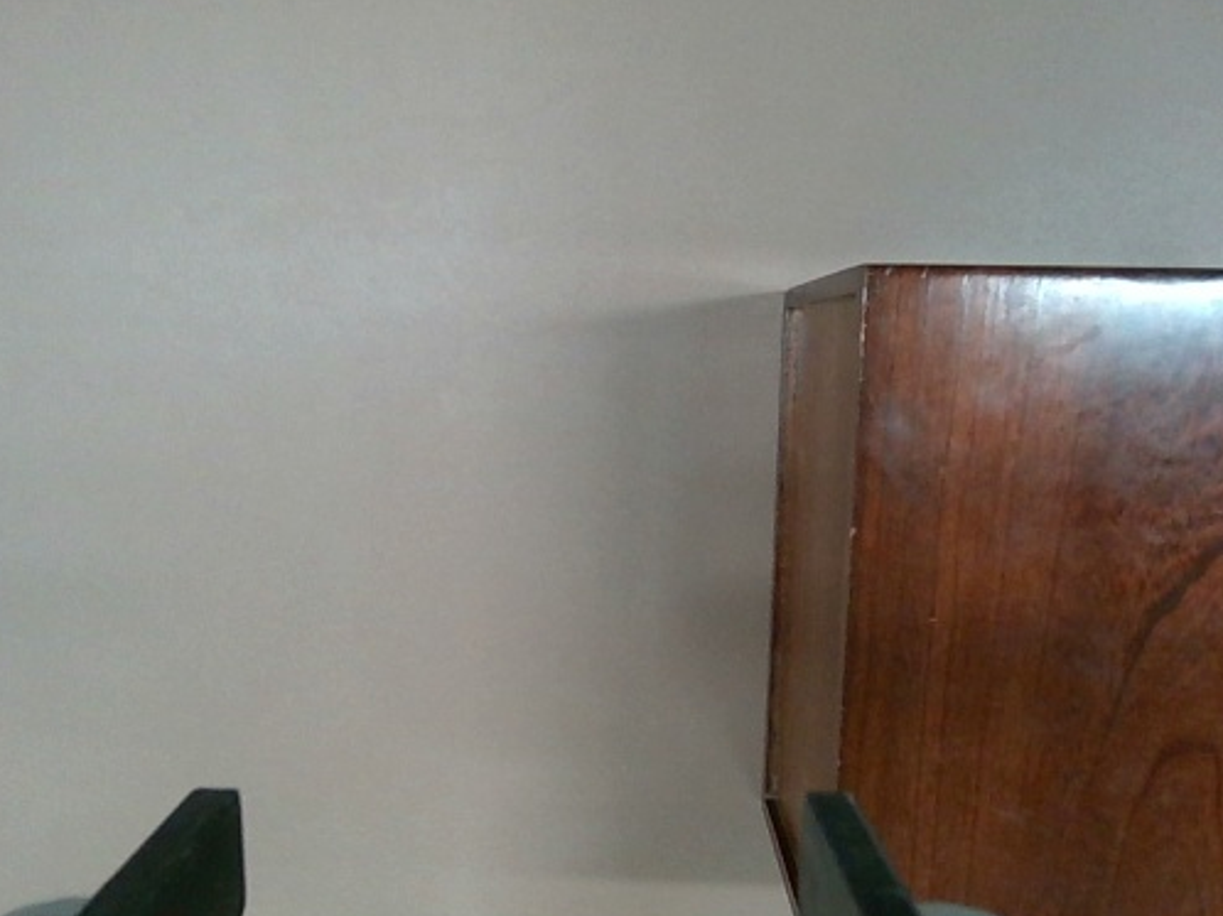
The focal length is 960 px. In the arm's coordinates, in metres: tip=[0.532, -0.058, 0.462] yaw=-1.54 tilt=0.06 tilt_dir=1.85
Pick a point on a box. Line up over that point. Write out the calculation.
Box: pixel (1086, 620)
Where the gripper would land: (606, 504)
Offset right in the picture: about 0.213 m
Offset up in the picture: about -0.026 m
Picture right, in the arm's axes = (cos(yaw), sin(yaw)) = (cos(-1.54), sin(-1.54)) = (0.031, -1.000)
Picture up, in the arm's axes = (-sin(yaw), cos(yaw)) = (1.000, 0.031)
Move = offset right * picture right + offset up * picture up = 0.213 * (0.031, -1.000) + (-0.026) * (1.000, 0.031) = (-0.019, -0.214) m
New position = tip + move = (0.532, -0.058) + (-0.019, -0.214) = (0.513, -0.272) m
Length of the move = sqrt((-0.019)^2 + (-0.214)^2) = 0.215 m
Lined up before moving (within 0.02 m)? 0.215 >= 0.02, so no
